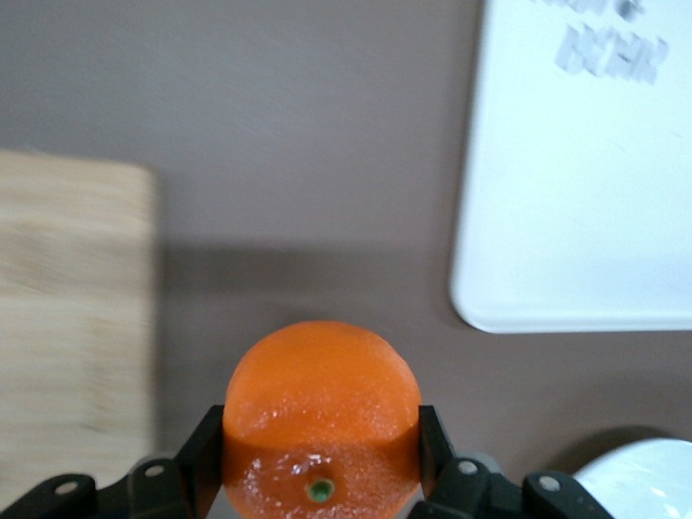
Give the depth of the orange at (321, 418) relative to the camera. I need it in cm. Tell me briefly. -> The range from the camera to the orange at (321, 418) is 12.4 centimeters.
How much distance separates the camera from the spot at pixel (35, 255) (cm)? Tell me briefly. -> The spot at pixel (35, 255) lies at roughly 21.4 centimeters from the camera.
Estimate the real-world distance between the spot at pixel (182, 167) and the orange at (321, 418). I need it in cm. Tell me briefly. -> The distance of the spot at pixel (182, 167) from the orange at (321, 418) is about 17.5 centimeters.
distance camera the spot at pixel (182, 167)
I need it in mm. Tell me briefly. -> The range from the camera to the spot at pixel (182, 167) is 237 millimeters.
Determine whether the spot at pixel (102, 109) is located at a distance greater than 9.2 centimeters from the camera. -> yes
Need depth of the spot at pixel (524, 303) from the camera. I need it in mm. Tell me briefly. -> The distance between the lens and the spot at pixel (524, 303) is 305 millimeters.
